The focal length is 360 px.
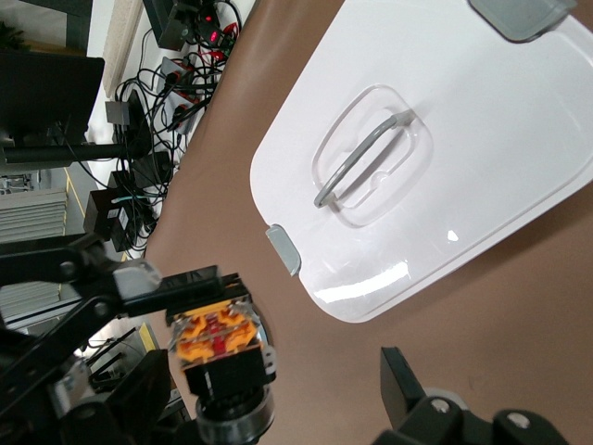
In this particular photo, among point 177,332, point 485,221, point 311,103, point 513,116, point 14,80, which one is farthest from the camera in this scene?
point 14,80

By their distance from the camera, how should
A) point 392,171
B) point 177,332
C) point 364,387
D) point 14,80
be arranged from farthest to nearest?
point 14,80 → point 364,387 → point 392,171 → point 177,332

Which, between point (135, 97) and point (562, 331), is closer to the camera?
point (562, 331)

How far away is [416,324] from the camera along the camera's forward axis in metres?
0.50

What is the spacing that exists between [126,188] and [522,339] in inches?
42.52

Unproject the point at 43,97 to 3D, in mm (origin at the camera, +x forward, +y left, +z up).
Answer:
(847, 609, 301)

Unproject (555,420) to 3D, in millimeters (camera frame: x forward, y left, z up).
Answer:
(395, -285, -218)

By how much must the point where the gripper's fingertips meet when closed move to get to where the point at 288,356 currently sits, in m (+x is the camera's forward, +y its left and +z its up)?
(0.564, 0.010, -0.209)

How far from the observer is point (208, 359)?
0.477 ft

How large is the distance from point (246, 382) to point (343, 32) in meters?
0.30

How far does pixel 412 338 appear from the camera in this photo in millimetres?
508

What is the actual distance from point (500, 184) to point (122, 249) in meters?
1.32

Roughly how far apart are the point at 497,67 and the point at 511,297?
10.74 inches

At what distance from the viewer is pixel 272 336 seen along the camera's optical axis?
0.75 m

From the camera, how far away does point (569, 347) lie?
0.37m

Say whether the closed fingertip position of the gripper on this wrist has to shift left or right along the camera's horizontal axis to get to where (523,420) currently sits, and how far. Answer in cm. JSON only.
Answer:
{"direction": "right", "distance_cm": 7.0}

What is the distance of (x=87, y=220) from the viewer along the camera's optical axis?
48.94 inches

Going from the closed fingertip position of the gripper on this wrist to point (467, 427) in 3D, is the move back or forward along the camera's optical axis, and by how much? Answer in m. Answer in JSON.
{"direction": "back", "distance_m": 0.065}

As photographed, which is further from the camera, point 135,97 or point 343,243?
point 135,97

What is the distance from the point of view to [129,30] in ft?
3.12

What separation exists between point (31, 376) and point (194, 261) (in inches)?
32.82

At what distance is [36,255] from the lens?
129mm

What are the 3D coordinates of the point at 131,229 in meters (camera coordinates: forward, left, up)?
(1.200, 0.563, -0.018)

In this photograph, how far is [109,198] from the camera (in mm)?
1153

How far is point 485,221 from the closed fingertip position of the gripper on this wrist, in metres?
0.20

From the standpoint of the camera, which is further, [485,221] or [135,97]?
[135,97]

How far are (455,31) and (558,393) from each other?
389mm
